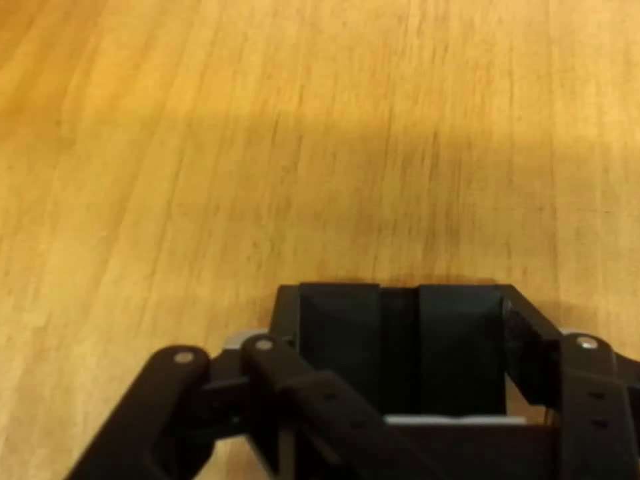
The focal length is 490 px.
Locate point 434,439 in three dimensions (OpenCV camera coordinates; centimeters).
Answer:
(2.1, 3.7, 9.1)

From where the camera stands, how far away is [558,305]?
17.2 centimetres

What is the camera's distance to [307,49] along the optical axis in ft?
0.630

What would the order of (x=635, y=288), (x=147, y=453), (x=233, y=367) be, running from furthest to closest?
(x=635, y=288) → (x=233, y=367) → (x=147, y=453)

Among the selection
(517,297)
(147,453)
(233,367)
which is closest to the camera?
(147,453)

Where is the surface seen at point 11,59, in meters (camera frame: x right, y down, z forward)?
(-0.122, -0.072, 0.191)

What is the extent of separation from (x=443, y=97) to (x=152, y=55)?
115mm

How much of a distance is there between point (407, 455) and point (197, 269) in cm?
11.5

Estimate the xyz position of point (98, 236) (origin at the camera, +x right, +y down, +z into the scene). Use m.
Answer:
(-0.081, -0.001, 0.176)

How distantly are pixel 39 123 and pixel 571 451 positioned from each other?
19.8 centimetres

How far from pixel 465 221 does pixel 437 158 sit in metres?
0.026

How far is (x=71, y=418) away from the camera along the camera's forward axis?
16.3 centimetres

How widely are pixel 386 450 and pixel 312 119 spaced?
0.135m

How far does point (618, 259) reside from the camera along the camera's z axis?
0.175 meters

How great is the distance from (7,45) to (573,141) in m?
0.222

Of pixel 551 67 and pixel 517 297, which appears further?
pixel 551 67

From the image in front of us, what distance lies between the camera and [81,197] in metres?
0.179

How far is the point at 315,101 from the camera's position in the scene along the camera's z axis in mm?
187

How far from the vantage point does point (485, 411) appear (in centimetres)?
15.1

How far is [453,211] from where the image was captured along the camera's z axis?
0.179 metres

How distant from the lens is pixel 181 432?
0.096 m

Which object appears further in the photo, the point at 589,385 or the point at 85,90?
the point at 85,90

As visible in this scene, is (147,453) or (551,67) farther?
(551,67)
